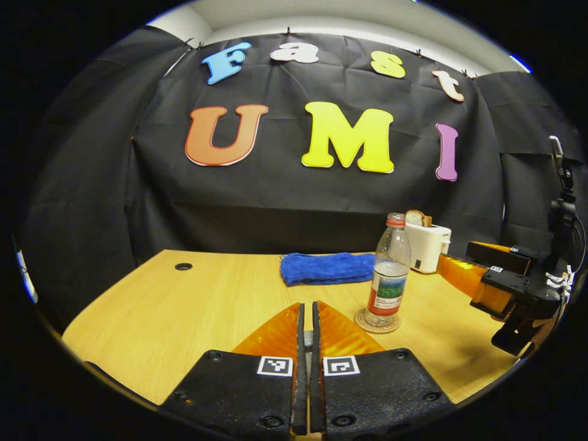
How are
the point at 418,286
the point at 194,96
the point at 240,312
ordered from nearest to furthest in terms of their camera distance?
the point at 240,312
the point at 418,286
the point at 194,96

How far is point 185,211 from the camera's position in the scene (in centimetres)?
60.6

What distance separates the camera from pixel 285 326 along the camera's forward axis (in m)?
0.106

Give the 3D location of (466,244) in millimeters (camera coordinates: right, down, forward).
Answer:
(781, 120, 631)

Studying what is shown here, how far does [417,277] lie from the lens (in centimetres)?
46.4

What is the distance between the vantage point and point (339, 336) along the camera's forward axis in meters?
0.091

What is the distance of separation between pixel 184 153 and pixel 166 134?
14.1cm

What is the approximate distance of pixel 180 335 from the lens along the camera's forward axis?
0.712ft

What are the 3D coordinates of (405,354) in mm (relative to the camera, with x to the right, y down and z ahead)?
(48, 68, 57)

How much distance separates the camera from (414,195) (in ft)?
2.087

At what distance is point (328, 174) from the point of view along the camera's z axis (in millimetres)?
627

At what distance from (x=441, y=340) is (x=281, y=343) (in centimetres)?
31.9

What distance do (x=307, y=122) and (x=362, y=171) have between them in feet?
0.910

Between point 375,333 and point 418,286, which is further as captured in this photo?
point 418,286

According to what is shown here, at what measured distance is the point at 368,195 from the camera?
2.077 ft

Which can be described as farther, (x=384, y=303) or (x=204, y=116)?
(x=204, y=116)

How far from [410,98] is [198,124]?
876 millimetres
